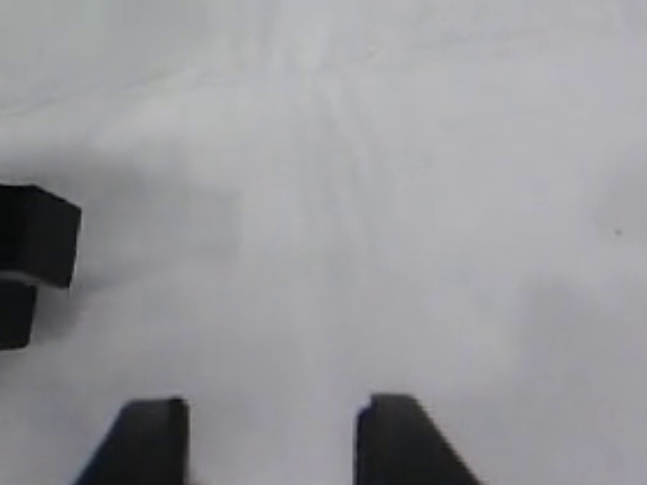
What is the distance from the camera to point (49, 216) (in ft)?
0.96

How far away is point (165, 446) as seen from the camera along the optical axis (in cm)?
9.8

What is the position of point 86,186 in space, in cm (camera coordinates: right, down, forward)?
(-8.0, -1.9, 37.8)

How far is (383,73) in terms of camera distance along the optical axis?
392 millimetres

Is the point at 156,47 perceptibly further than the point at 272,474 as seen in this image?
Yes

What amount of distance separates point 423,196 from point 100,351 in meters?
0.12

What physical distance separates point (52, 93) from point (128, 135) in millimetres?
33

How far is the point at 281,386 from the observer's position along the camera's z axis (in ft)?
1.15

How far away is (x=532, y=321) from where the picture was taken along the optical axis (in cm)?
35.6

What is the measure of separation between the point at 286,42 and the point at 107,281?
0.348ft

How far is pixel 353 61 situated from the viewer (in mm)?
394

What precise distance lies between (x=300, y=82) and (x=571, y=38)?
3.77 inches

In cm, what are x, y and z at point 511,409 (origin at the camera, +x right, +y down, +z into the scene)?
(5.5, 4.9, 34.6)

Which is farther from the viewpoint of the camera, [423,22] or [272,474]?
[423,22]

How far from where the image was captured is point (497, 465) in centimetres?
34.0

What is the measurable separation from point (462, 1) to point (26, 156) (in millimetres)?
163

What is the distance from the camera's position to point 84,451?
34.5 cm

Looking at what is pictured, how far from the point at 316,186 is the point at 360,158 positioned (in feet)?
0.06

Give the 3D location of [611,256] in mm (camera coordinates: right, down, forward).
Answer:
(90, 4, 363)

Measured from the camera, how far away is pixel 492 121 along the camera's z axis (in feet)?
1.26
